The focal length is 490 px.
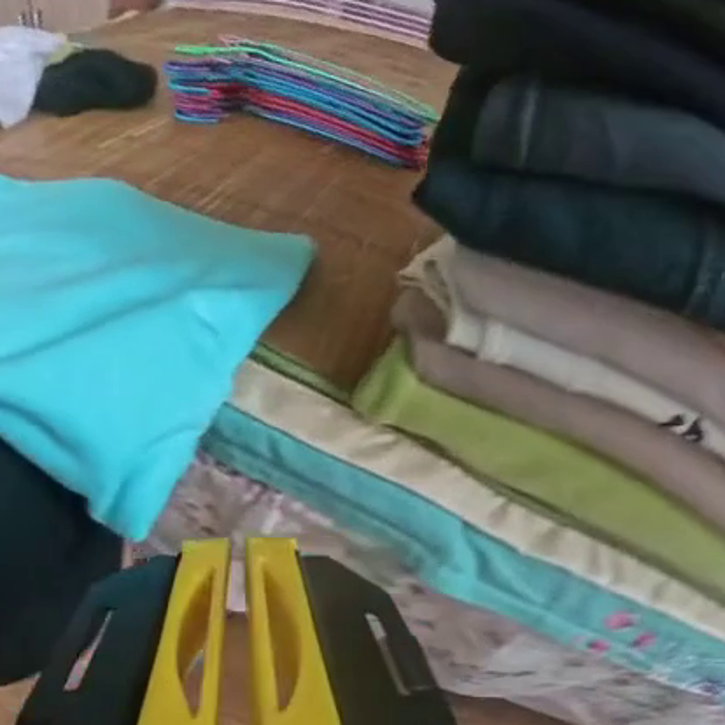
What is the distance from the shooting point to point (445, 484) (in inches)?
13.57

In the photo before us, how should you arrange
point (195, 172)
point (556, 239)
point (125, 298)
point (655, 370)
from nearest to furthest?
point (556, 239) → point (655, 370) → point (125, 298) → point (195, 172)

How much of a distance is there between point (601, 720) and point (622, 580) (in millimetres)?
332

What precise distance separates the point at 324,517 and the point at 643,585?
273mm

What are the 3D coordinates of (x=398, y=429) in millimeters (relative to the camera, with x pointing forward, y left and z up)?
(354, -26, -47)

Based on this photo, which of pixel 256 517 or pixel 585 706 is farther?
pixel 585 706

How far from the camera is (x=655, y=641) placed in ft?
1.16

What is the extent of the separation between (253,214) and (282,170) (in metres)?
0.14

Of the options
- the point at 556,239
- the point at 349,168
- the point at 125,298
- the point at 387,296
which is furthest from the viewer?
the point at 349,168

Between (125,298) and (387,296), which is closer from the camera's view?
(125,298)

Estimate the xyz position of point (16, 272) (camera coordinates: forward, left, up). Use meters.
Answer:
(0.335, 0.263, 0.093)

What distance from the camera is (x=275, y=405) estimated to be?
1.099 ft

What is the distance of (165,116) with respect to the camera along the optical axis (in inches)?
27.64

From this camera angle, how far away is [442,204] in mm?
223

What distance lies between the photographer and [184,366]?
298 millimetres

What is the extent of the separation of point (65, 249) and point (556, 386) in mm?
382

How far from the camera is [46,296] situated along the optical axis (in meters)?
0.32

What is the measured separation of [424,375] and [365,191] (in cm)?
37.5

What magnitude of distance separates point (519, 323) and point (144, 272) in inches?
10.51

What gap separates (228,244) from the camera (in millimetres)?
411

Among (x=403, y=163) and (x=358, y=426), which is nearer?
(x=358, y=426)

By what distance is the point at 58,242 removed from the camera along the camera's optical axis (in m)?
0.38

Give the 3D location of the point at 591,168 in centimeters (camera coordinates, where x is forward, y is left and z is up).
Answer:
(19.1, -9.2, 8.2)
